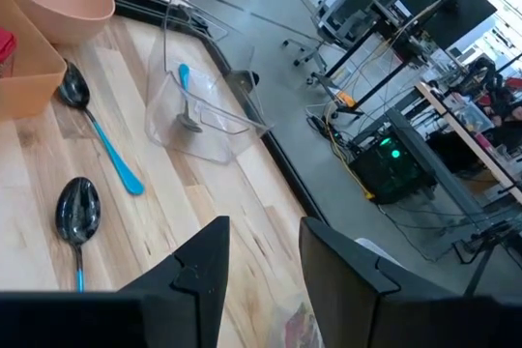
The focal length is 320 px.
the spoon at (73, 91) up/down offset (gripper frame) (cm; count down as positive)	-1.7
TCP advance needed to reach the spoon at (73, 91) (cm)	31.2
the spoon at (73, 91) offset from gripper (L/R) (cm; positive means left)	21.7
